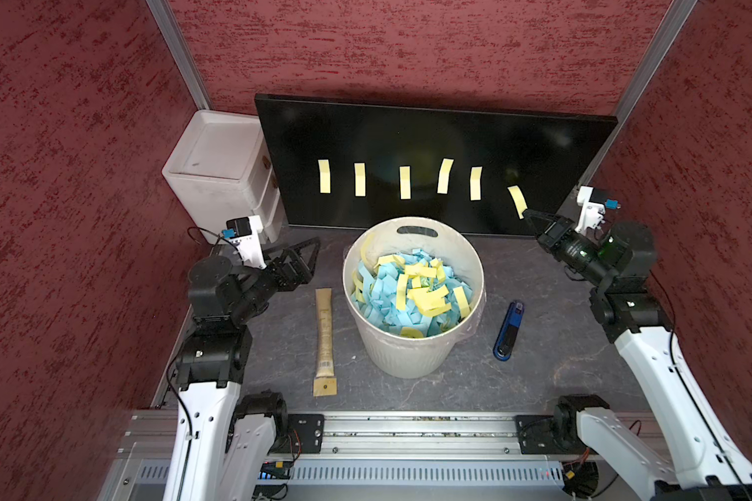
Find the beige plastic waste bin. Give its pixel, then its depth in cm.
(400, 356), 68.7 cm
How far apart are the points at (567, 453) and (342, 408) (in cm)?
47.1
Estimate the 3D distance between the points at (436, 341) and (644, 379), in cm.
28.8
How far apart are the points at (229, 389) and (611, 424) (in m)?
0.600
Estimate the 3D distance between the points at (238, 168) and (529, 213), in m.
0.702
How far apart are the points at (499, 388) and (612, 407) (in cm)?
23.2
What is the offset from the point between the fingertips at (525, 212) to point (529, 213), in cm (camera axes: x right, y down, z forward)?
0.5, 0.3, -0.9
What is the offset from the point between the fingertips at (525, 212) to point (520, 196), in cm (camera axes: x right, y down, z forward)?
-0.5, -3.1, 1.4
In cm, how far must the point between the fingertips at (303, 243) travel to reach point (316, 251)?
5.8
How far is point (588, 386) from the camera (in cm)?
81.9
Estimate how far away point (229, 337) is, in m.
0.499
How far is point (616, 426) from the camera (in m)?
0.589
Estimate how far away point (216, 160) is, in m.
0.928
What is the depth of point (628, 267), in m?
0.520
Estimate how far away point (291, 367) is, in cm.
84.3
